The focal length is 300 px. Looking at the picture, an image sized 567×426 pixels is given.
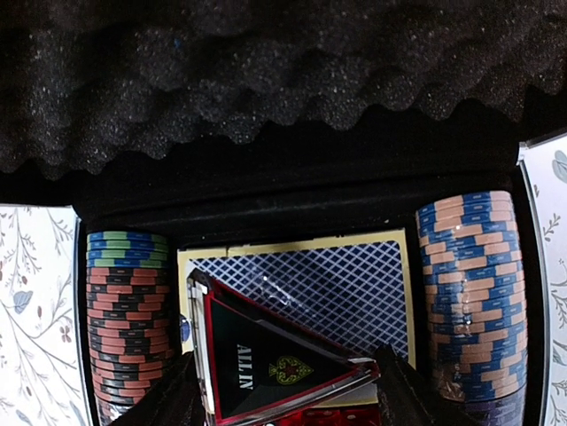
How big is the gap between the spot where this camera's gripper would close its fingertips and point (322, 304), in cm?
2.5

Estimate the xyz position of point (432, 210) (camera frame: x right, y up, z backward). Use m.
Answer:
(0.050, 0.000, -0.094)

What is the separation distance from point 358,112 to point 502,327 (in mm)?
83

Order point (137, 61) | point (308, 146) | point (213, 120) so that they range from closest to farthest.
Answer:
point (137, 61) < point (213, 120) < point (308, 146)

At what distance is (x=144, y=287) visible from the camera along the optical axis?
0.350 ft

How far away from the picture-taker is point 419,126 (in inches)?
3.59

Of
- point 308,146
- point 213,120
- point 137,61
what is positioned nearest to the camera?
point 137,61

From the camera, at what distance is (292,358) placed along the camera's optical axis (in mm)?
86

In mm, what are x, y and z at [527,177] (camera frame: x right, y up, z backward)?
(94, 13, -91)

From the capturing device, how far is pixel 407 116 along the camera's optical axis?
9.2 centimetres

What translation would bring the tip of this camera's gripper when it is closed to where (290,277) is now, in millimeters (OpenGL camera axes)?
(1, 28, -14)

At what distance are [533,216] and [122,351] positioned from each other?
0.17 meters

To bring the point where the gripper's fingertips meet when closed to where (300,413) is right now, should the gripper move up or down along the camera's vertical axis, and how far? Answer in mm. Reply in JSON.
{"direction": "down", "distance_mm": 26}

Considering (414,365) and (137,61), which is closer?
(137,61)

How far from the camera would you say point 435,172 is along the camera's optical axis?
92mm

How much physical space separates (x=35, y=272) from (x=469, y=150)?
0.26m

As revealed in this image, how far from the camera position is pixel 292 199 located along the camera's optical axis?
0.10 metres

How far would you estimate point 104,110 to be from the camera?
68 mm

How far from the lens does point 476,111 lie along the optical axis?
0.09 meters

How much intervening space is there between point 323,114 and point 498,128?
6.4cm

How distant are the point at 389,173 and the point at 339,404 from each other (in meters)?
0.09

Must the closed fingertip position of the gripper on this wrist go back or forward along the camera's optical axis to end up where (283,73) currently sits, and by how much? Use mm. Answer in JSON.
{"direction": "back", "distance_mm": 35}

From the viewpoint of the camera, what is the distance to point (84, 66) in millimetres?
43

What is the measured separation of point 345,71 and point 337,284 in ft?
0.23

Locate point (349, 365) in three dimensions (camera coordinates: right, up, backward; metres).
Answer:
(0.020, -0.049, -0.086)

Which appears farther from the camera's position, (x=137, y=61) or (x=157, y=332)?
(x=157, y=332)
